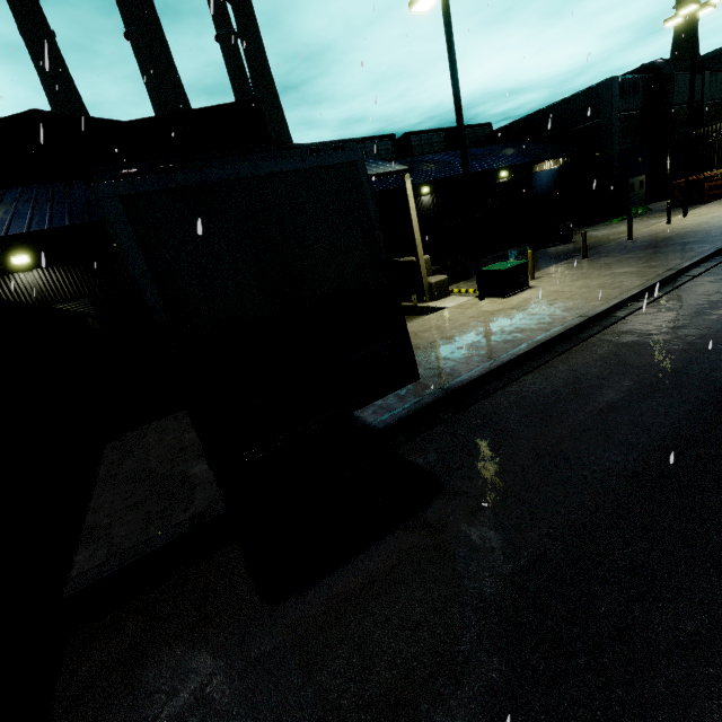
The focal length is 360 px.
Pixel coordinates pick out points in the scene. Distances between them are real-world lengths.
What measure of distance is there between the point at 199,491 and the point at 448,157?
100 ft

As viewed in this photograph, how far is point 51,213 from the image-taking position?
10812 mm

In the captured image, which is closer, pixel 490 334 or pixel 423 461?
pixel 423 461

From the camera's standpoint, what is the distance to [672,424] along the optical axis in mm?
5359

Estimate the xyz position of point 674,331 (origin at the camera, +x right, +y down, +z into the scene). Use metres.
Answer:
(7.12, -0.68, 8.21)

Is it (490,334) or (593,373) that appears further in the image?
(490,334)

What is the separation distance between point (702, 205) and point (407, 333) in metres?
31.6

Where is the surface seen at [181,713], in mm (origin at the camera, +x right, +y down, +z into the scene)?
(-1653, 3239, 3316)

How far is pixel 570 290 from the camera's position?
12281 millimetres

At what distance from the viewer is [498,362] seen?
320 inches

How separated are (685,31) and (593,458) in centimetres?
8896

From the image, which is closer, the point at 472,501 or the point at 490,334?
the point at 472,501

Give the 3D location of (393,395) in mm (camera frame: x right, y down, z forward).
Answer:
(702, 752, 7887)

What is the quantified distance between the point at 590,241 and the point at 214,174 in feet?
78.7

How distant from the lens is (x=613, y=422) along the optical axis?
18.8 feet

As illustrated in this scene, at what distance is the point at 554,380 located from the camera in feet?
24.2

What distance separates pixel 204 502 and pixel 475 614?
14.1ft

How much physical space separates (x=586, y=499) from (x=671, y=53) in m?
89.9

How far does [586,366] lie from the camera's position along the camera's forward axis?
765 centimetres

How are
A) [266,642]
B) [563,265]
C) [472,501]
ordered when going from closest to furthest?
[266,642] < [472,501] < [563,265]

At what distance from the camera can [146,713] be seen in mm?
3385

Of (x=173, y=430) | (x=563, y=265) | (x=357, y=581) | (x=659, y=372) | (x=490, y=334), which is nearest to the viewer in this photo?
(x=357, y=581)

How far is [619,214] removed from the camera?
29.0 meters
